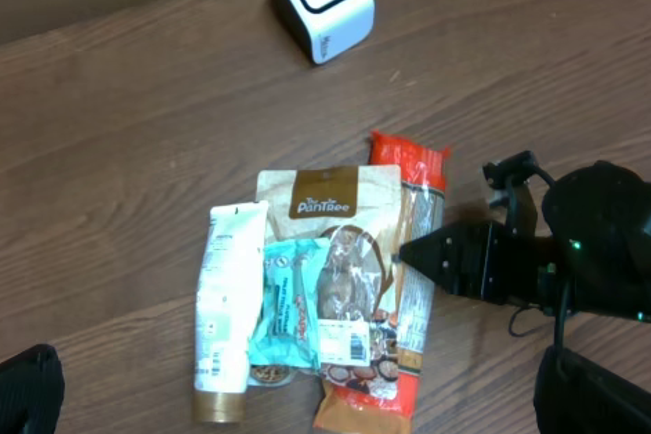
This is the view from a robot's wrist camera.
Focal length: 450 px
(1) Assess: is the white tube narrow enough for a finger spread of 2 in? (Y/N)
Solution: N
(2) With respect to the teal packet seen at (x=285, y=344), what is the relative position of the white tube seen at (x=230, y=281) along the camera's left/right, up/down and forward/back axes?
Solution: 2.2 in to the left; 2.2 in up; 1.0 in forward
